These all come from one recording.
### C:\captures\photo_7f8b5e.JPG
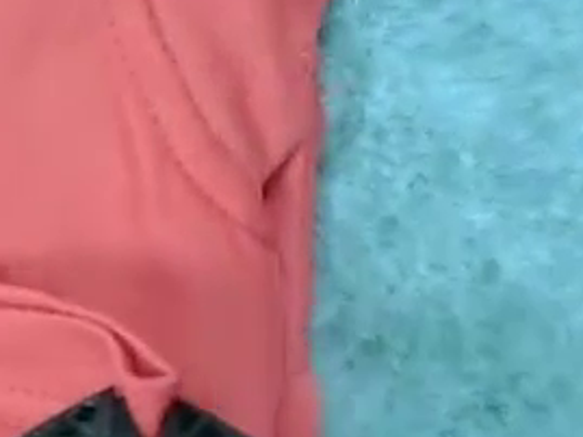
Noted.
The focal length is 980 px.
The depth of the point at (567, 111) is 18.4 cm.
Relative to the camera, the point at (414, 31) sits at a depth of 17.9 cm.
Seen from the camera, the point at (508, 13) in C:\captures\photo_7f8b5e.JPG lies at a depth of 18.1 cm.
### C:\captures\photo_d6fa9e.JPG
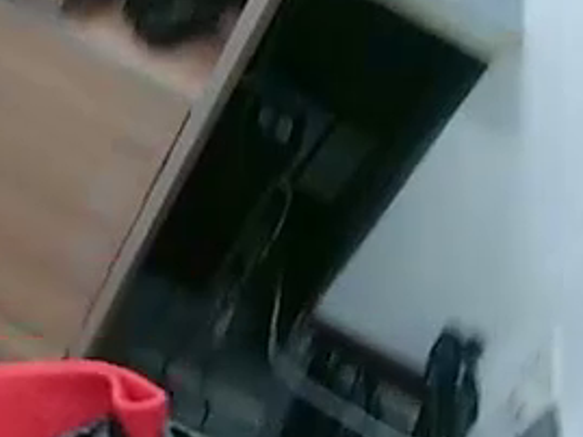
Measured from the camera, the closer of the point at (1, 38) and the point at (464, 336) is the point at (1, 38).
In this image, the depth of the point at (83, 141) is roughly 97.8 cm.
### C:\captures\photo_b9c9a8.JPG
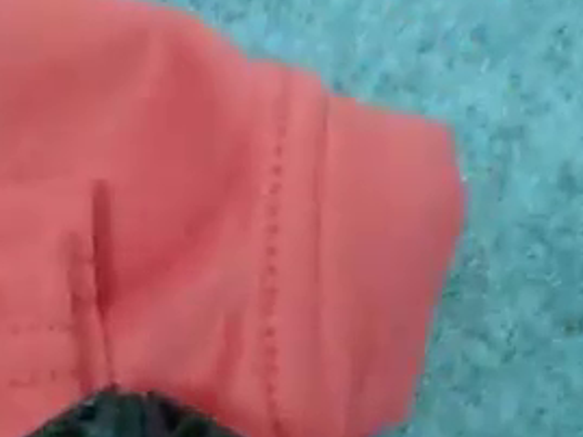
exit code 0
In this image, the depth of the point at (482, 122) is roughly 18.8 cm.
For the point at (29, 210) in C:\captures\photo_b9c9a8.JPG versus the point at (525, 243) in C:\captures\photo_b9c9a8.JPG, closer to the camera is the point at (29, 210) in C:\captures\photo_b9c9a8.JPG.
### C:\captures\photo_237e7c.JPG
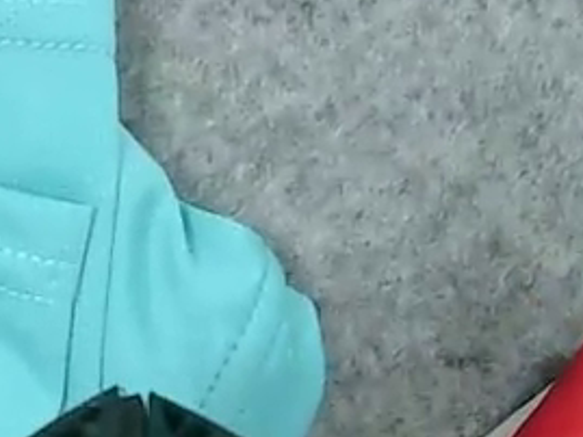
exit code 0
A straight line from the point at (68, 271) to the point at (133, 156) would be 2.3 cm long.
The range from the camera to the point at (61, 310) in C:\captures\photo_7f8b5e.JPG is 14.8 cm.
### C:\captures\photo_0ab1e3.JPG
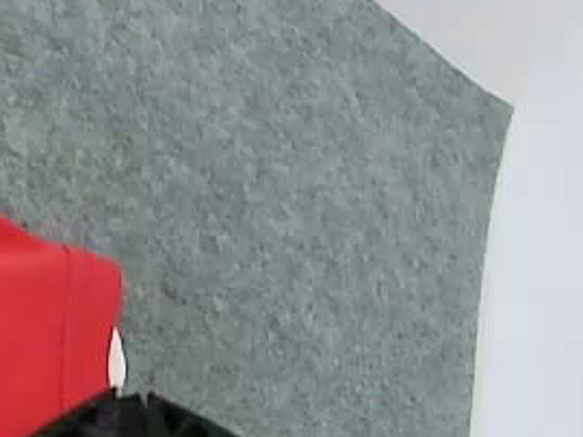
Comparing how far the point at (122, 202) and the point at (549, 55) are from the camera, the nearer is the point at (122, 202).
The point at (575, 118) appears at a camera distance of 56.1 cm.
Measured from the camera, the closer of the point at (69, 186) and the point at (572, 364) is the point at (69, 186).
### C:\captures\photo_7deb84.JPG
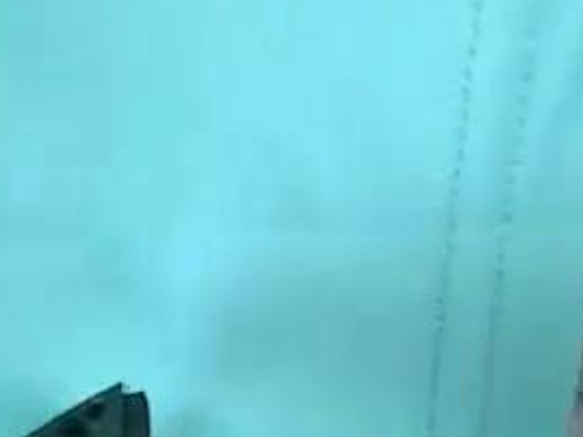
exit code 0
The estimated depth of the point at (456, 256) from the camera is 15.1 cm.
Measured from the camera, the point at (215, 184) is 14.6 cm away.
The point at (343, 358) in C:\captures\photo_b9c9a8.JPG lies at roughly 14.7 cm from the camera.
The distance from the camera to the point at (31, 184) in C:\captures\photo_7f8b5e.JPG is 14.9 cm.
